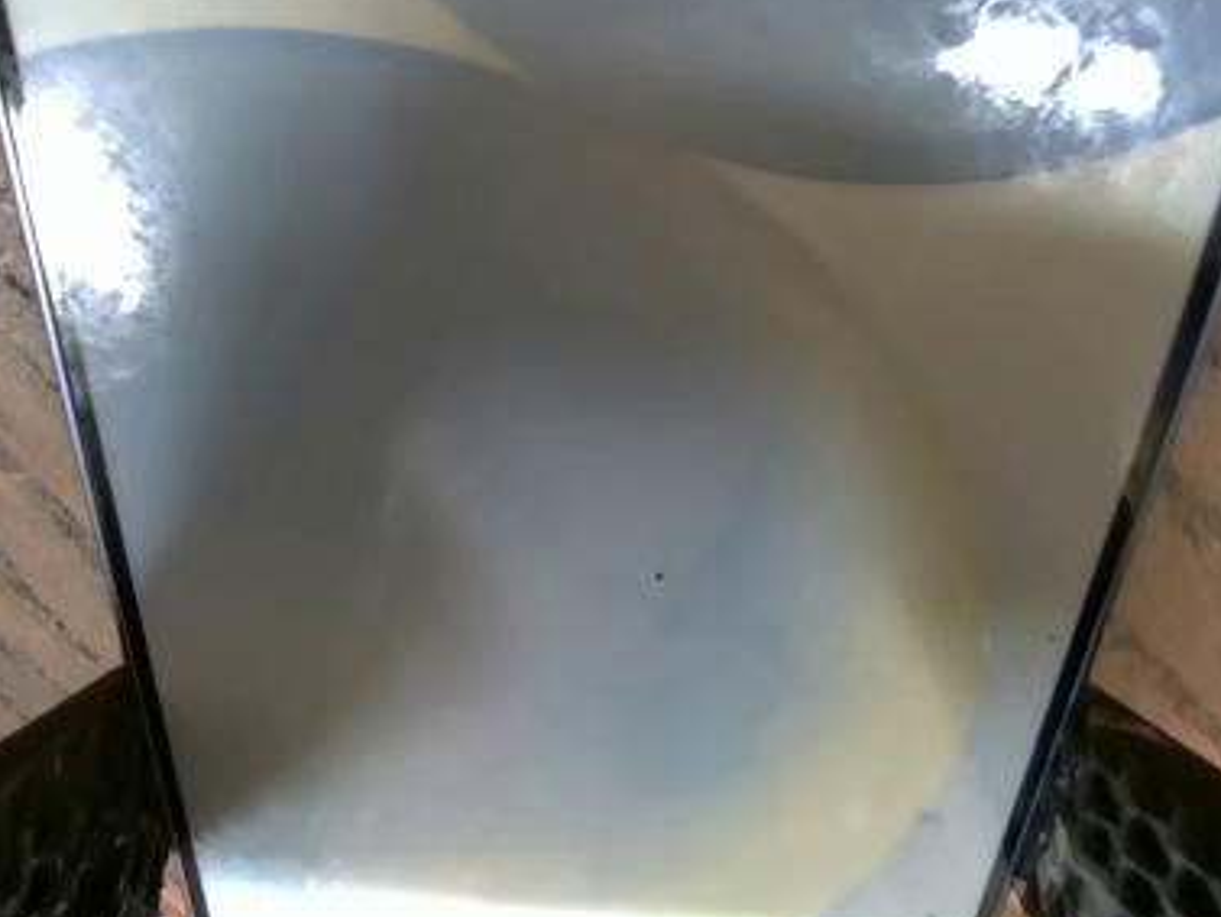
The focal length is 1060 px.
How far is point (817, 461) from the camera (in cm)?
7.1
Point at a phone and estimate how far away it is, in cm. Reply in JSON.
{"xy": [636, 131], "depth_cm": 6.2}
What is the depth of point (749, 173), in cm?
6.3
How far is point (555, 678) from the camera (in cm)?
8.1
